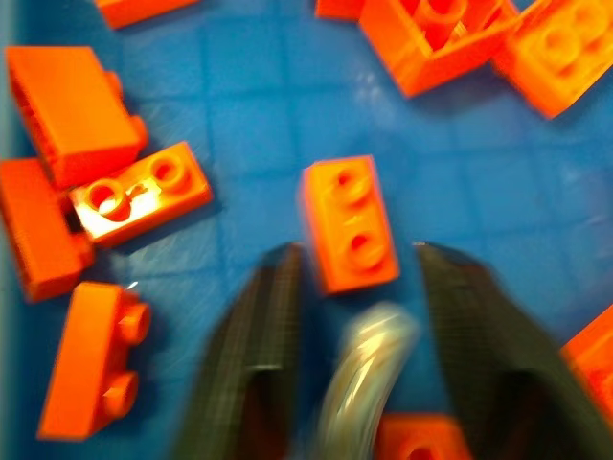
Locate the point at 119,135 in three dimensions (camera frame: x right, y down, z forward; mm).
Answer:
(-46, -23, 93)

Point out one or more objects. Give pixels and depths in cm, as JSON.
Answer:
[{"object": "silver battery", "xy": [369, 368], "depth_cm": 8.6}]

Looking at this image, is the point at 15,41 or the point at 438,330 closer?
the point at 438,330

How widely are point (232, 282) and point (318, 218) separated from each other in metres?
0.029

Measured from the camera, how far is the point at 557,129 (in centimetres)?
12.5

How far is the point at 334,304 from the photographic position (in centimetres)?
9.4

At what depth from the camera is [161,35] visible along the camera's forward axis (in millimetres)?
116

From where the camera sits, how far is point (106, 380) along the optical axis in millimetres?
81

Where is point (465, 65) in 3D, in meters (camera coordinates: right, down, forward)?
(0.051, -0.052, 0.121)

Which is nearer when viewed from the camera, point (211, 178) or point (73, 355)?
point (73, 355)

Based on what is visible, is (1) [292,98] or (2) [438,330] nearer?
(2) [438,330]

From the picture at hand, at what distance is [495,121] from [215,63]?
0.092 meters

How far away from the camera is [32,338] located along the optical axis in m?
0.090

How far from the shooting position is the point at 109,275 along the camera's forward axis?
97 millimetres

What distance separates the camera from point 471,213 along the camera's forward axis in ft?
0.375

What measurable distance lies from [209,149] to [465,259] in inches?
2.91

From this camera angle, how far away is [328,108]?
4.60 inches
